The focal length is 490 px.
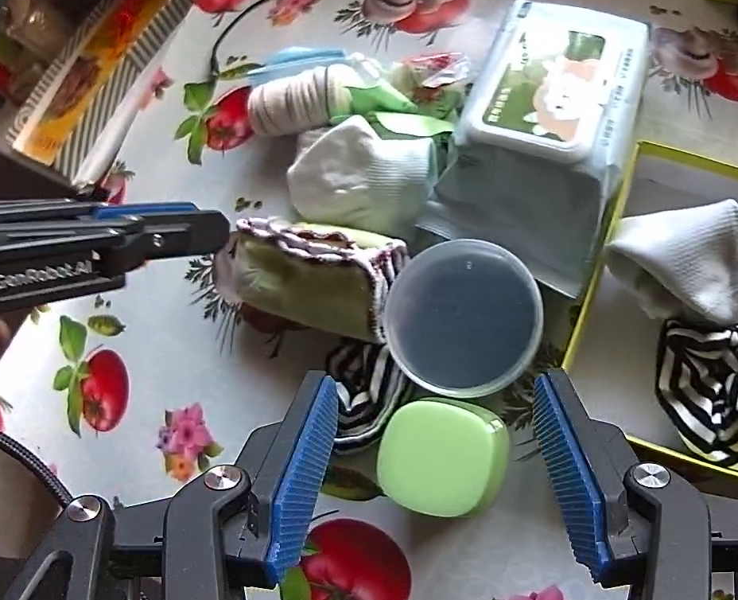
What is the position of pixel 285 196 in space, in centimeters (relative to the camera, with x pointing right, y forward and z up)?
(-6.1, 34.1, 7.2)

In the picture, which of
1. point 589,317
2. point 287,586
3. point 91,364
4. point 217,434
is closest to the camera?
point 589,317

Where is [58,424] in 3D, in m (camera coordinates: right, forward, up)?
(-0.283, 0.369, -0.117)

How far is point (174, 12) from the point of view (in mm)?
486

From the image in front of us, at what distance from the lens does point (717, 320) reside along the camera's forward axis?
0.595 feet

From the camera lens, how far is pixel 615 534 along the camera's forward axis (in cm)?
6.6

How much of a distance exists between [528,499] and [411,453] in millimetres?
81

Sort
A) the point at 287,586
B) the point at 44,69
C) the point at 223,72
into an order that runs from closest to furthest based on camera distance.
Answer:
the point at 287,586 < the point at 223,72 < the point at 44,69

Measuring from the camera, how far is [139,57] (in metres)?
0.477

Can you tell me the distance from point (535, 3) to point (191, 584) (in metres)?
0.318

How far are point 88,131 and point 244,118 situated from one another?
232 millimetres

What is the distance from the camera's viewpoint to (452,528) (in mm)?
239

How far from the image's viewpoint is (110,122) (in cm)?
48.0

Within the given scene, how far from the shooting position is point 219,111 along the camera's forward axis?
1.314ft

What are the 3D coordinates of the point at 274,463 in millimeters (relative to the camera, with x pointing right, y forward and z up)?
(-18, 89, -31)

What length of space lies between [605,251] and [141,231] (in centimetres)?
20.4

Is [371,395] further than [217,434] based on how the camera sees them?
No

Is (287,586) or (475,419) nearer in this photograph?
(475,419)

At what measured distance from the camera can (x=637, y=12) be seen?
0.285m

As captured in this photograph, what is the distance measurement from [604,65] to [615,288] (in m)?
0.120

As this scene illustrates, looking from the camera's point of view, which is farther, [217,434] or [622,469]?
[217,434]

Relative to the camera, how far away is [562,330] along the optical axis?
0.807 feet

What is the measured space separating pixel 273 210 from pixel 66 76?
1.725ft
